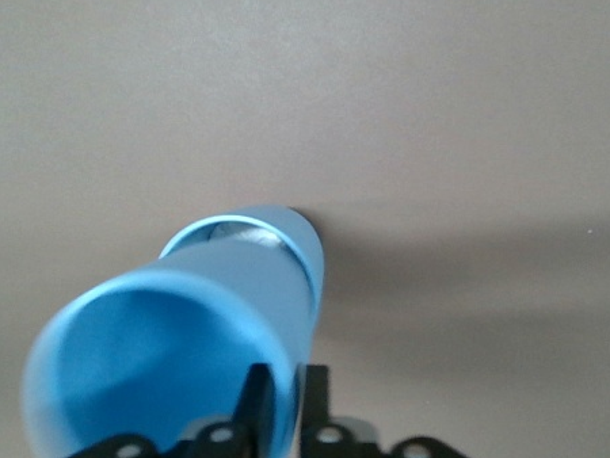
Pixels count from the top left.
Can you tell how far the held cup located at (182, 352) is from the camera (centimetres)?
20.8
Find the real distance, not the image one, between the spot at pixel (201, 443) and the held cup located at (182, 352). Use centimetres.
9.3
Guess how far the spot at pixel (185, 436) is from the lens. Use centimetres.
12.8
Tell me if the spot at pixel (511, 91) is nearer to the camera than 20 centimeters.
No
